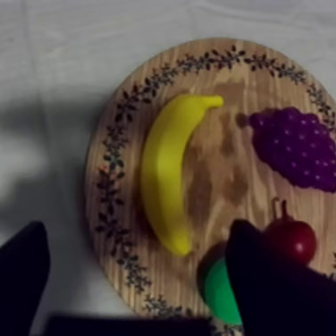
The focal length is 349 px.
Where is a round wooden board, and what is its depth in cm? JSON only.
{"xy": [110, 171], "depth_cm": 28.7}
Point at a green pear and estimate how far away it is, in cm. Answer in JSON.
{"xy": [221, 290], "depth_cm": 26.5}
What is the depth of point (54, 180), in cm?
28.4
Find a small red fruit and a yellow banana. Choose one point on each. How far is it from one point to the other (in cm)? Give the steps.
Small red fruit: pixel (291, 240), depth ~ 28.9 cm
Yellow banana: pixel (168, 171), depth ~ 26.8 cm
Difference across the image ~ 12.9 cm
Depth difference = 28.9 - 26.8 = 2.1 cm
Straight-line distance = sqrt(difference across the image**2 + depth difference**2) = sqrt(12.9**2 + 2.1**2) = 13.1 cm
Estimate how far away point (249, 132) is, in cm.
33.1
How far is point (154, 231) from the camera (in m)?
0.279
